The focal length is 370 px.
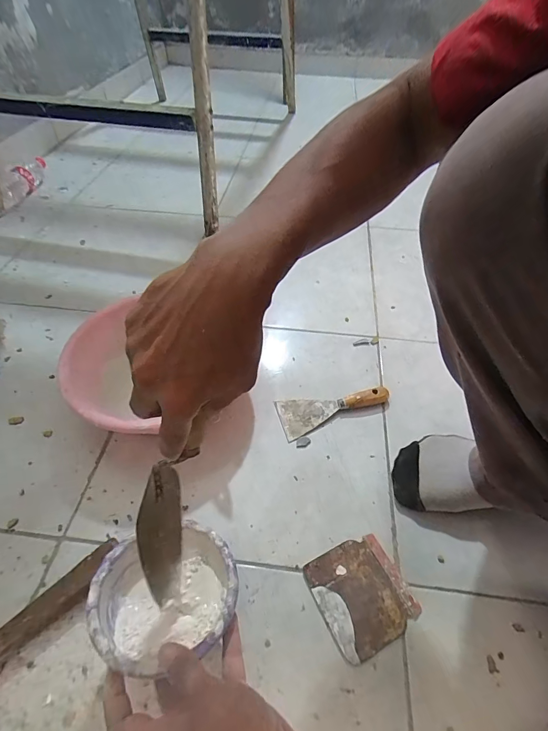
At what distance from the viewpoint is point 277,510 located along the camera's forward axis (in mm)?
476

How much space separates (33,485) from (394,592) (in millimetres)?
472

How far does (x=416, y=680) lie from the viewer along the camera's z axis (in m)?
0.372

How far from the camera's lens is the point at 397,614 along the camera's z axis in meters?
0.406

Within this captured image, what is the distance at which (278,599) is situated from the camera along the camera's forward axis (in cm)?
41.3

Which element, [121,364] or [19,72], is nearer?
[121,364]

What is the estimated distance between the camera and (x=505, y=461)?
15.60 inches

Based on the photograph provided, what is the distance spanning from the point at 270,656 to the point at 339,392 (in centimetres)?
35.5

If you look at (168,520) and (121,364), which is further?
(121,364)

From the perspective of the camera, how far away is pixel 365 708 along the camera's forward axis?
1.168ft

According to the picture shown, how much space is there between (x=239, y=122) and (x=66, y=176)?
2.599ft

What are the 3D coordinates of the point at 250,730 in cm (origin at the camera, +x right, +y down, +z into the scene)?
(-1.5, 23.9, 24.3)

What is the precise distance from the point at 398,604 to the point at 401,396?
297 mm

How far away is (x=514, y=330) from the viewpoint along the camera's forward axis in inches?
9.54

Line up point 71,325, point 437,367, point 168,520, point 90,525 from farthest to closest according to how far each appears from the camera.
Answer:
point 71,325 > point 437,367 > point 90,525 > point 168,520

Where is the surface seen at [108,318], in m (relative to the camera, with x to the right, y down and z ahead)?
(-0.264, -0.074, 0.590)

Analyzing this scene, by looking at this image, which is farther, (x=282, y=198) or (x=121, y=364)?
(x=121, y=364)

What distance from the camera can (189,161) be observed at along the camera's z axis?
1.324 meters

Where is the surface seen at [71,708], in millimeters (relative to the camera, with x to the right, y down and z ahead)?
(-192, 326, 352)

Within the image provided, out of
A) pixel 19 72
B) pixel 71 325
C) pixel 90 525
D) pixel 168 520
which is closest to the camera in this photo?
pixel 168 520

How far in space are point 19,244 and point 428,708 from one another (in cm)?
107.4

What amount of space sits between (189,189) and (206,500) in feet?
3.113

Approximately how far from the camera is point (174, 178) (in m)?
1.135
